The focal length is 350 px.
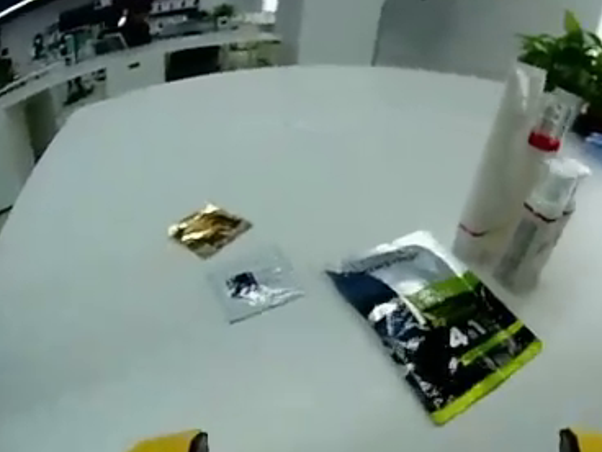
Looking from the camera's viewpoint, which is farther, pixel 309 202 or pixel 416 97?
pixel 416 97

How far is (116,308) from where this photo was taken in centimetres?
25.3

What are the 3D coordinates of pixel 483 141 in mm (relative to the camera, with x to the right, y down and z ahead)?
(332, -172, 577)

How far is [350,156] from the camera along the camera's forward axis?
0.468 meters

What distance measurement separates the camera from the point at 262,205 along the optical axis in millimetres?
367

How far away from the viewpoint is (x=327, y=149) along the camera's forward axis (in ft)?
1.592

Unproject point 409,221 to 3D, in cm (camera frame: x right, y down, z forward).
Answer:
(11.1, -0.6, 34.4)

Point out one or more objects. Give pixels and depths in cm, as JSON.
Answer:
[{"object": "gold packet", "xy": [210, 230], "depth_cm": 33.3}, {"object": "tall tube", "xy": [499, 146], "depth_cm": 22.8}, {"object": "red collar", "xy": [547, 133], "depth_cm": 23.8}, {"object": "small bottle", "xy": [539, 225], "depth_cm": 22.1}, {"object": "potted plant", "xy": [578, 56], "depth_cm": 69.0}, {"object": "silver sachet", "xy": [259, 287], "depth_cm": 27.0}]

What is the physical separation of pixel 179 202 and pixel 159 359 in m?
0.202

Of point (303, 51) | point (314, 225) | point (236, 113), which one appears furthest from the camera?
point (303, 51)

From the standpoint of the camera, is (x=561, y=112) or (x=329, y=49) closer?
(x=561, y=112)

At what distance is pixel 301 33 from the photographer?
2421 millimetres

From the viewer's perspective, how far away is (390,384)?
0.651 feet

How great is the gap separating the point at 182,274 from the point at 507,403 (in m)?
0.272

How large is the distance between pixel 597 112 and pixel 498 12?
1.951m

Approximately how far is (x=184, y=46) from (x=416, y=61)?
6.642ft

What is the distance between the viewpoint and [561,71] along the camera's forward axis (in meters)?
0.687

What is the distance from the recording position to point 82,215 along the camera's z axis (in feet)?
1.208
